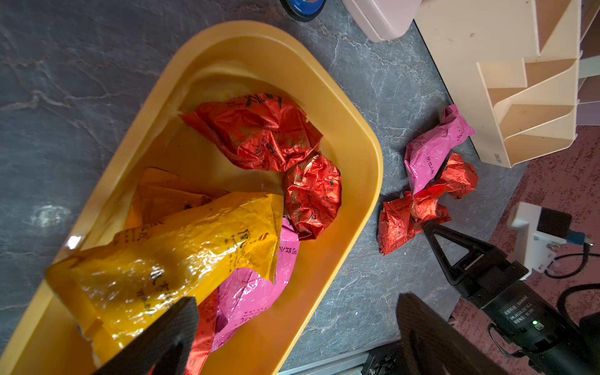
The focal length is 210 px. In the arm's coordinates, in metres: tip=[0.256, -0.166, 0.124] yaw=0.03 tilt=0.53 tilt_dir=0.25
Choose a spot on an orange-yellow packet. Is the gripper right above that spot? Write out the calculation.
Orange-yellow packet: pixel (117, 283)
Spot straight below the gripper: (261, 247)
Offset right in the picture ≈ -0.067 m
Offset up in the picture ≈ 0.016 m (as if seen from straight overhead; perspective puts the point's pixel below the landing spot)
Picture right, in the arm's axes = (cos(yaw), sin(yaw)) = (cos(0.03), sin(0.03)) = (1.000, 0.030)
Picture up, in the arm's axes = (-sin(yaw), cos(yaw)) = (-0.030, 1.000)
Move = offset right × picture right + offset up × picture up = -0.067 × (1.000, 0.030) + 0.016 × (-0.030, 1.000) = (-0.067, 0.014) m
Goal = tip + move = (0.256, -0.166) + (-0.067, 0.014) = (0.189, -0.152) m
Length of the move = √((-0.067)² + 0.014²) = 0.068 m
Lined up (within 0.02 m)? 0.068 ≥ 0.02, so no
